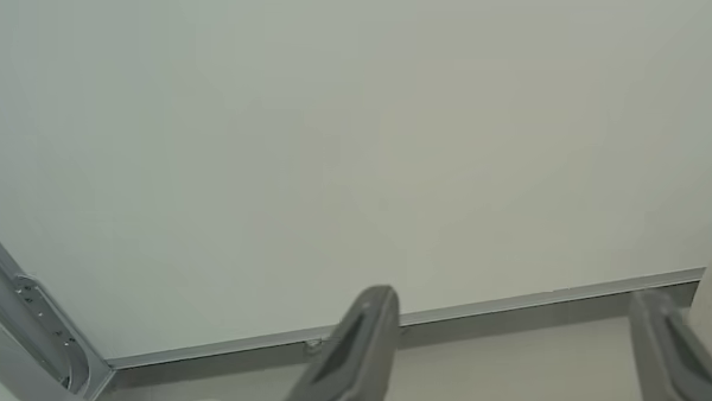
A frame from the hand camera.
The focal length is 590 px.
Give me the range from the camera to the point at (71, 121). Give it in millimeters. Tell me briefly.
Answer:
The camera sees the point at (71, 121) at a depth of 711 mm.
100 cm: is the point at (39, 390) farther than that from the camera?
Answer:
no
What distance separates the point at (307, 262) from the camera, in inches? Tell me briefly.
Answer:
In this image, the depth of the point at (307, 262) is roughly 29.6 in.
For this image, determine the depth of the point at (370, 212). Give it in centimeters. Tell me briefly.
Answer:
The distance from the camera to the point at (370, 212) is 69.8 cm.
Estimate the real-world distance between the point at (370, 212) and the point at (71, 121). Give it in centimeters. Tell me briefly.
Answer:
The distance from the point at (370, 212) to the point at (71, 121) is 33.0 cm.
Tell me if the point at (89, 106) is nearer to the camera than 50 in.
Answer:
yes
